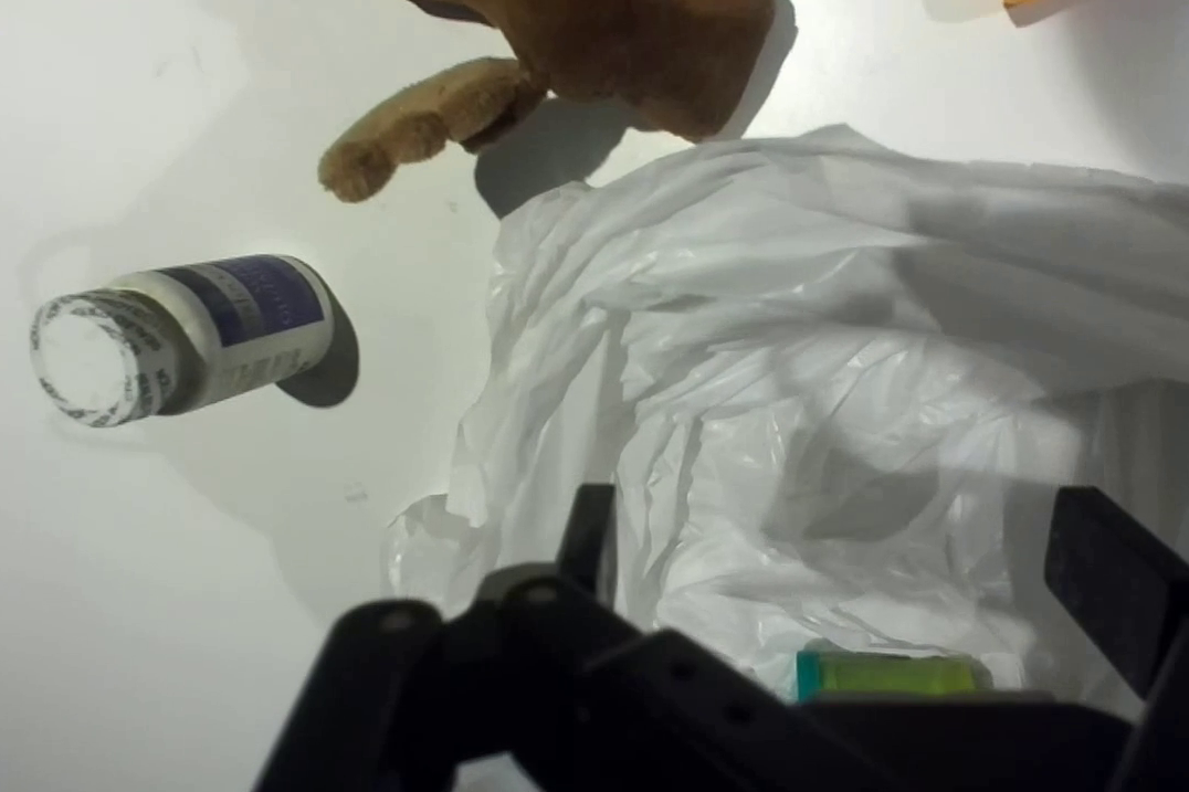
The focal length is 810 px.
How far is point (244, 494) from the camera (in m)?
0.345
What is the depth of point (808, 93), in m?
0.243
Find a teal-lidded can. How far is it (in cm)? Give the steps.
Pixel: (891, 673)
Opposite edges: (797, 675), (984, 669)
Size in the image = √((984 - 797)² + (675 - 669)²) = 187 px
Real size ≈ 6.2 cm
Depth = focal length · real size / size in the image = 810 · 6.2 / 187 = 26.9 cm
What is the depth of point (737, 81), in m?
0.231
